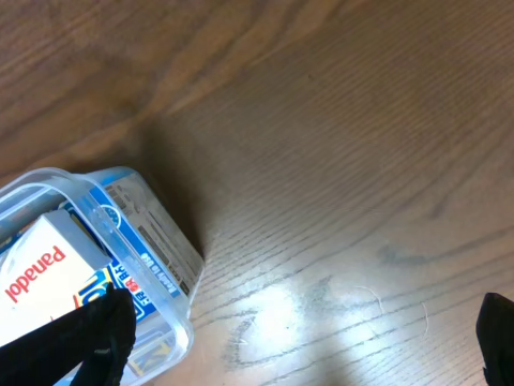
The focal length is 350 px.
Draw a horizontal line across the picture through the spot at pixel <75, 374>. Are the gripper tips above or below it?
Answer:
Above.
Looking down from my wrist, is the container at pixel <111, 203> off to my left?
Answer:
Yep.
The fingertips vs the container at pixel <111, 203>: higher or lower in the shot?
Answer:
Lower.
